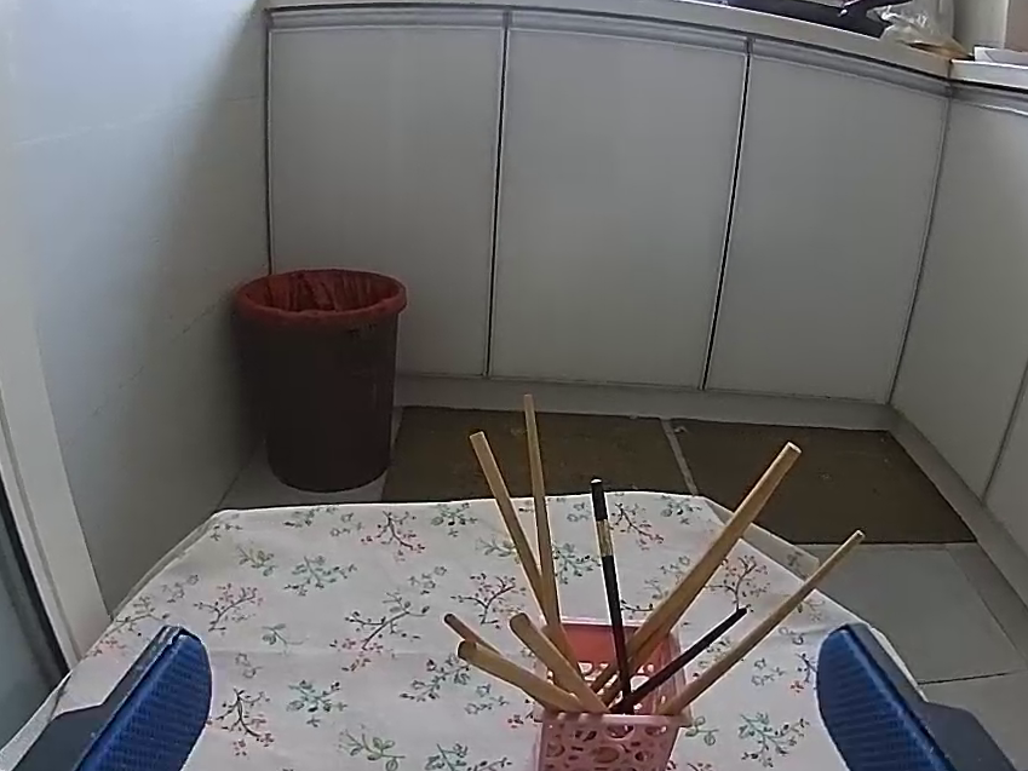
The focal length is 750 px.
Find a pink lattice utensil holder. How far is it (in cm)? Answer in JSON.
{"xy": [602, 769], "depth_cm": 35.6}
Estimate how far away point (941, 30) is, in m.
1.34
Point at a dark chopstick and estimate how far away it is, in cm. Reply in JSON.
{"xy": [670, 671], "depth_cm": 36.6}
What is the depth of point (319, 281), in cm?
119.6
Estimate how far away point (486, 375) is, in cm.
136.2
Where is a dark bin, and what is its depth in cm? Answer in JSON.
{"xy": [320, 332], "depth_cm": 100.4}
